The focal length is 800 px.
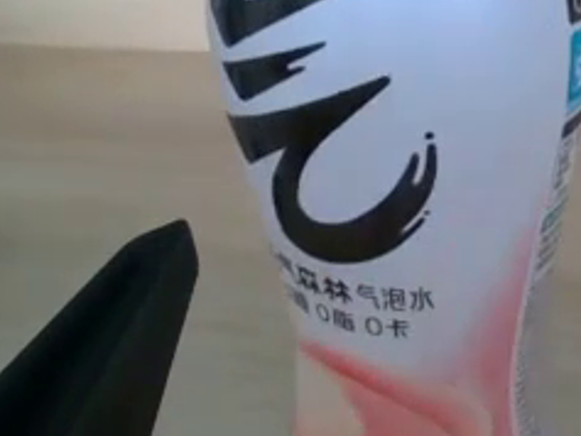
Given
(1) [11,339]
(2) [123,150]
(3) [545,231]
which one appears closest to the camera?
(3) [545,231]

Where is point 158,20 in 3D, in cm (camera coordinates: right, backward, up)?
(-8.4, -56.6, 12.9)

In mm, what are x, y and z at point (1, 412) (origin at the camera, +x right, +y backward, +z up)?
(-29, -87, -20)

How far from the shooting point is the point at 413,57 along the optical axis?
112 millimetres

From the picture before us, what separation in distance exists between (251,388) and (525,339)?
0.474ft

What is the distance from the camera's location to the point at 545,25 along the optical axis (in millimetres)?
113

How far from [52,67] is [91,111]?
0.09m

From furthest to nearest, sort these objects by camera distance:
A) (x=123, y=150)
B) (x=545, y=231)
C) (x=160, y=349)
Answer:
(x=123, y=150) → (x=545, y=231) → (x=160, y=349)

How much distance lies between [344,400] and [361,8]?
0.08m

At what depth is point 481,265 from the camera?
133 mm

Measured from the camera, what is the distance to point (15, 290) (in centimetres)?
35.3

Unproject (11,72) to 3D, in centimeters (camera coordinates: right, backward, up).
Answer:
(-17.6, -57.1, 9.3)

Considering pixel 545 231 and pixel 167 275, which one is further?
pixel 545 231

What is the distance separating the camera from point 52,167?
44.8cm

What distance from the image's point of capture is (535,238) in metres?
0.14

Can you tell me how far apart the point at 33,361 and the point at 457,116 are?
0.209 feet

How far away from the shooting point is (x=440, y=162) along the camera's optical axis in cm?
12.0

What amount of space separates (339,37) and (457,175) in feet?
0.09

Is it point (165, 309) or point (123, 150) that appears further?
point (123, 150)

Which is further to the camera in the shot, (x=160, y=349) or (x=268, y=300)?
(x=268, y=300)

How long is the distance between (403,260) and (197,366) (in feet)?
0.57

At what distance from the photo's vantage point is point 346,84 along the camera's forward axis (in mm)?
117

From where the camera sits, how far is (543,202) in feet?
0.43
